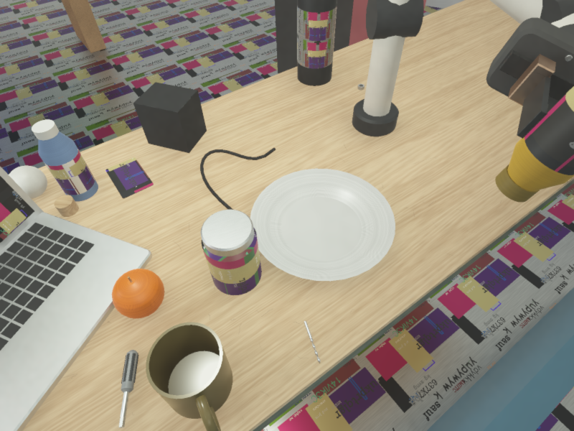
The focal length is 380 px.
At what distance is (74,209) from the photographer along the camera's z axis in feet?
1.961

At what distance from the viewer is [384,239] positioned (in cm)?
53.2

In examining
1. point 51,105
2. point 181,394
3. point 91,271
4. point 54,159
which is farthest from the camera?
point 51,105

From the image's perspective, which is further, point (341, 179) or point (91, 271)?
point (341, 179)

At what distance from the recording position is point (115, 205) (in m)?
0.610

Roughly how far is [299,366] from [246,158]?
1.206 feet

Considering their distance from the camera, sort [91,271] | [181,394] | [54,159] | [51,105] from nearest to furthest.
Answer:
[181,394] → [91,271] → [54,159] → [51,105]

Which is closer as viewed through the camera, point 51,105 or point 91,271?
point 91,271

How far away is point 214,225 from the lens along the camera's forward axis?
44.6cm

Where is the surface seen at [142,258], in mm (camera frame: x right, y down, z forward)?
(-200, 60, 529)

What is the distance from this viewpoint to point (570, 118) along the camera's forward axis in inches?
9.67

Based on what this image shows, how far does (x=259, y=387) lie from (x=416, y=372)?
101.0 centimetres

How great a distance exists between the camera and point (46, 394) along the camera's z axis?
0.423 meters

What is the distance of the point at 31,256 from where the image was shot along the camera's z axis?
1.755 feet

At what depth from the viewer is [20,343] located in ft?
1.493

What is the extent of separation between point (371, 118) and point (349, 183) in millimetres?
155

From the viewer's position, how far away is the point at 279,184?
60.4 cm

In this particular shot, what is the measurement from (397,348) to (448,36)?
38.30 inches

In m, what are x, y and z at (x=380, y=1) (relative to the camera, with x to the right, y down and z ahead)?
(0.134, -0.307, 0.548)

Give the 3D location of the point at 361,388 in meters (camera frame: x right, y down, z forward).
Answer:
(0.240, 0.560, 1.237)

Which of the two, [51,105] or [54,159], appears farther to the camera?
[51,105]

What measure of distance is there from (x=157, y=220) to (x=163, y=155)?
15.4 centimetres

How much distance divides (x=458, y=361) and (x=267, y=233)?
1.059 m
